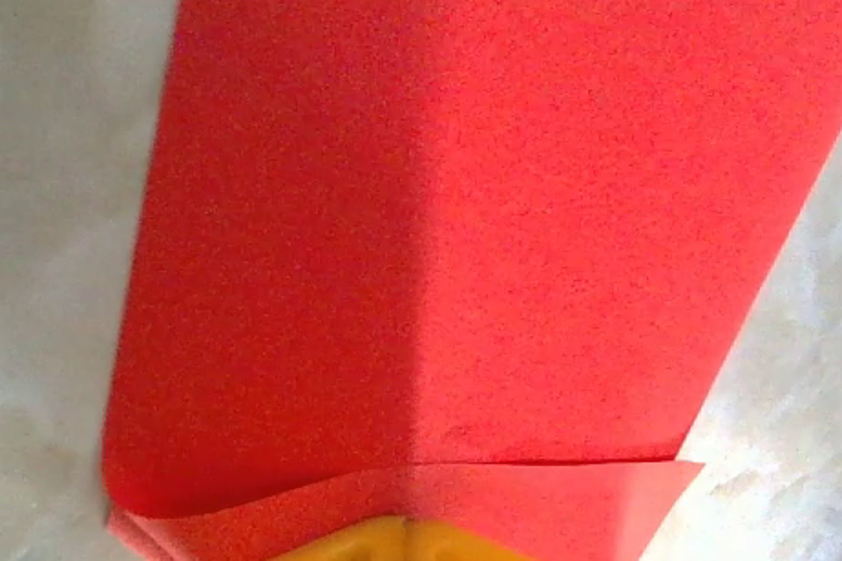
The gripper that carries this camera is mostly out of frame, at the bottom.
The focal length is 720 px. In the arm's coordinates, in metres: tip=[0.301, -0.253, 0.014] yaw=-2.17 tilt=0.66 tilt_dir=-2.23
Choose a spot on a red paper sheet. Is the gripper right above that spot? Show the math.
Red paper sheet: at (505, 105)
Going straight down, the gripper lands at: (396, 547)
Gap right in the picture: about 0.014 m
Gap up in the picture: about 0.056 m
Picture right, in the arm's axes = (cos(yaw), sin(yaw)) = (cos(-2.17), sin(-2.17)) = (-0.564, -0.826)
Picture up, in the arm's axes = (-sin(yaw), cos(yaw)) = (0.826, -0.564)
Move = gap right * picture right + gap up * picture up = 0.014 * (-0.564, -0.826) + 0.056 * (0.826, -0.564) = (0.038, -0.043) m
New position = tip + move = (0.301, -0.253) + (0.038, -0.043) = (0.339, -0.296) m
Distance to move = sqrt(0.038^2 + (-0.043)^2) = 0.057 m
Lined up (within 0.02 m)? 0.057 >= 0.02, so no
